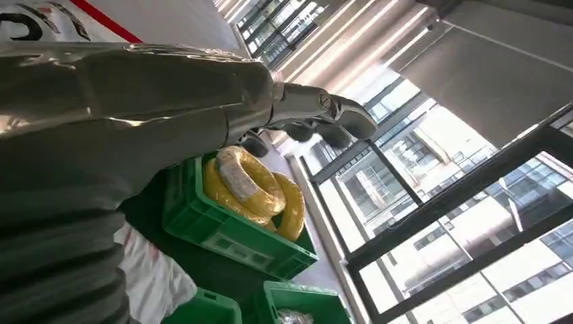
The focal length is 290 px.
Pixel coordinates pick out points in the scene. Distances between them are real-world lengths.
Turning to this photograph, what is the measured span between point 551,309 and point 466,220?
834 millimetres

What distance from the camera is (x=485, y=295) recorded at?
2259 mm

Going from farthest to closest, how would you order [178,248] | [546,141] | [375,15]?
1. [375,15]
2. [546,141]
3. [178,248]

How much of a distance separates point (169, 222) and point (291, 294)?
0.271 meters

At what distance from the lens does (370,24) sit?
2935mm

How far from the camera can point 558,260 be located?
208.4cm

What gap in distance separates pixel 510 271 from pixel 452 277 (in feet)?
1.358

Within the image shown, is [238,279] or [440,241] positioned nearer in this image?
[238,279]

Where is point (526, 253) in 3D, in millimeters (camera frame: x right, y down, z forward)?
(1832, 701, 2226)

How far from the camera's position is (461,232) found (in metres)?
2.609

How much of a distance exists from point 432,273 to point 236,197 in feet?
8.542

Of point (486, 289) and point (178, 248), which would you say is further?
point (486, 289)

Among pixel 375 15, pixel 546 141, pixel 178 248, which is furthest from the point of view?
pixel 375 15

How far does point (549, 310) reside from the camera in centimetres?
198.4

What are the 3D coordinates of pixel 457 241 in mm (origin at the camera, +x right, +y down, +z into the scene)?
(1492, 707, 2584)

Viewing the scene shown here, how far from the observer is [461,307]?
7.601 feet

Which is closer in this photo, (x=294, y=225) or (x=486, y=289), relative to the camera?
(x=294, y=225)

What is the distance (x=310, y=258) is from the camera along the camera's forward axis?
0.697 meters

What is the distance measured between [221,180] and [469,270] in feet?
8.282

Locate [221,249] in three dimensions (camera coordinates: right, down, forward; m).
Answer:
(-0.151, 0.185, 0.623)

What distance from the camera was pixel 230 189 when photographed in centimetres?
61.1

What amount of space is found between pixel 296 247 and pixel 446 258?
8.090 ft

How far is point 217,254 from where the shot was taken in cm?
64.4
